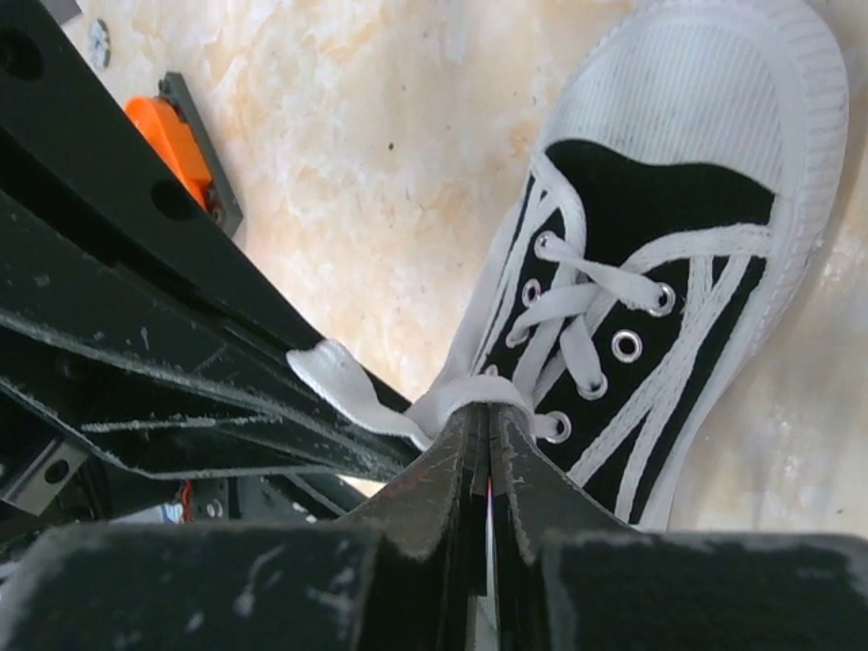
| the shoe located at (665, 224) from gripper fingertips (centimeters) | 6.8 |
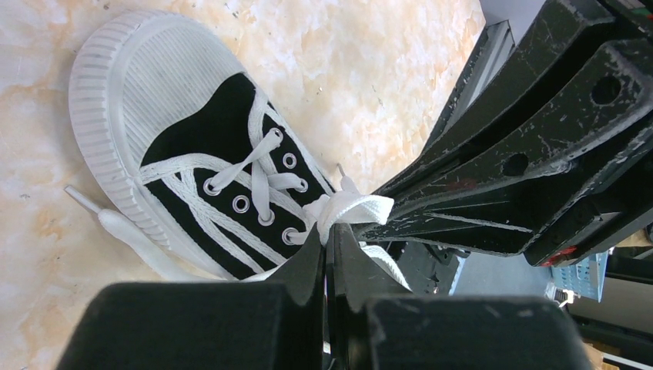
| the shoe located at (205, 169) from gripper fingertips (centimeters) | 6.6 |
